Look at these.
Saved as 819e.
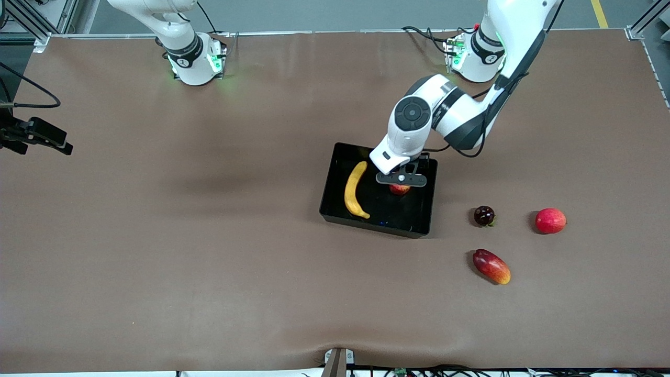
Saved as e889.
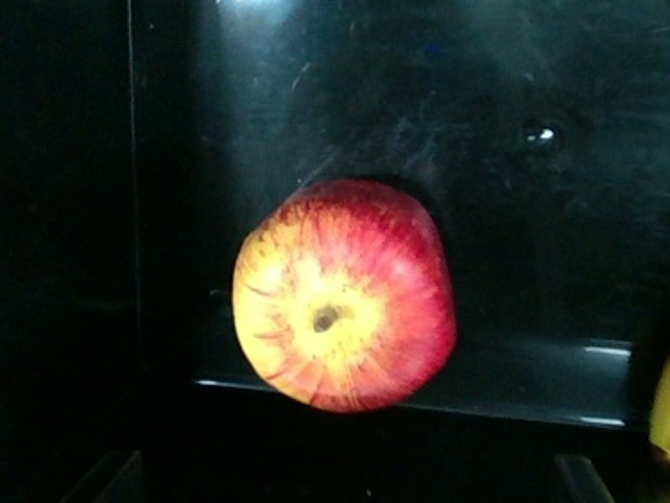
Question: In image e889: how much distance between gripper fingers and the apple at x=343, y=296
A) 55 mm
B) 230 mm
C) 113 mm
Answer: A

